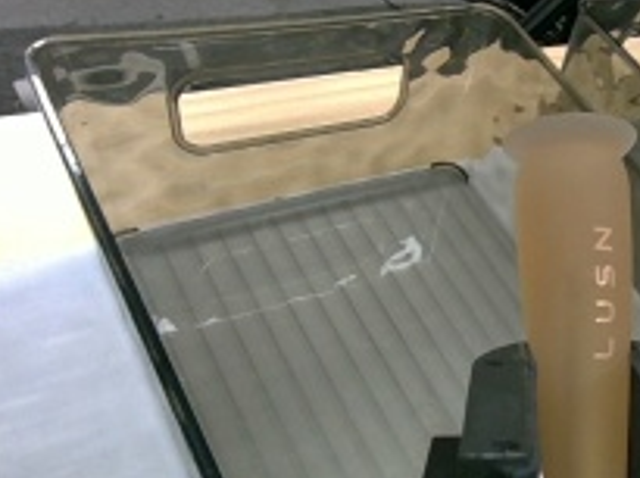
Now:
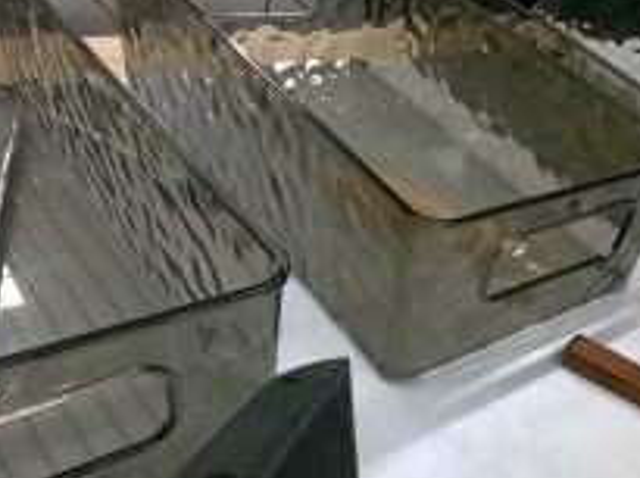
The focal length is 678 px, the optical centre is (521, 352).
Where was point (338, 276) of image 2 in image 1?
out of view
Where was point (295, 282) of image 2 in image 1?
out of view
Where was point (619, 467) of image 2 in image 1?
out of view
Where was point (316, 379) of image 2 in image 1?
on the gripper
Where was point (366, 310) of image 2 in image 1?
out of view
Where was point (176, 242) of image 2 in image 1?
out of view
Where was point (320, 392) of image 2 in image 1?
on the gripper
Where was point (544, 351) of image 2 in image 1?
out of view
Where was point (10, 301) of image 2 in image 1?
out of view
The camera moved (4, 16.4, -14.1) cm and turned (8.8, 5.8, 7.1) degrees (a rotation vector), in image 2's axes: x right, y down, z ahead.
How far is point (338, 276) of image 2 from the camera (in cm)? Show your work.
Same point in image 1: out of view, so can't triangulate
Estimated depth: about 26.0 cm
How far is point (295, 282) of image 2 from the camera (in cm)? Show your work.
Same point in image 1: out of view, so can't triangulate
Estimated depth: about 28.7 cm
